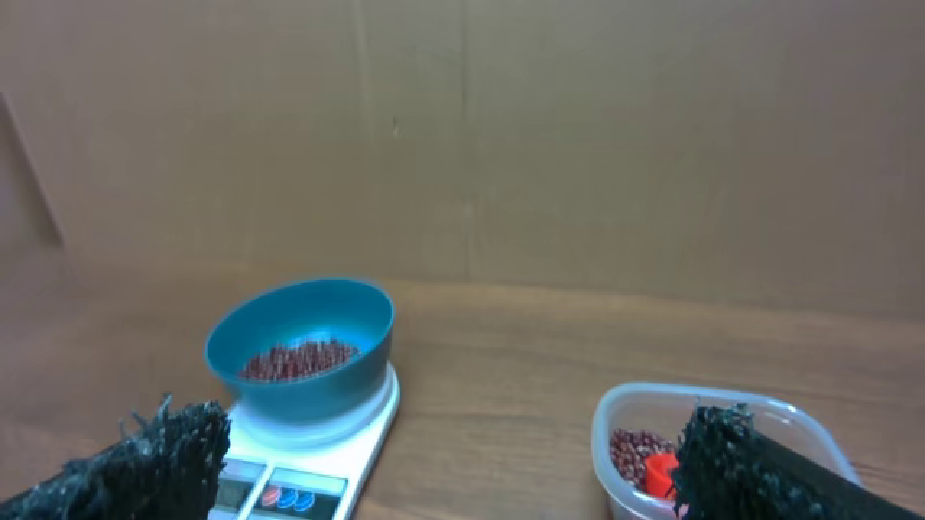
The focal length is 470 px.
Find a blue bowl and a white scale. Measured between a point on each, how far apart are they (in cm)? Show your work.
Blue bowl: at (315, 309), depth ≈ 50.9 cm
White scale: at (299, 464), depth ≈ 38.7 cm
Offset in the image plane ≈ 11.8 cm
Depth offset = 50.9 − 38.7 = 12.2 cm
Total distance = √(offset in the image plane² + depth offset²) = √(11.8² + 12.2²) = 17.0 cm
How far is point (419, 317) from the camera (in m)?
0.62
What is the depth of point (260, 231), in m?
0.77
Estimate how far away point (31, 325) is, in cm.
64.9
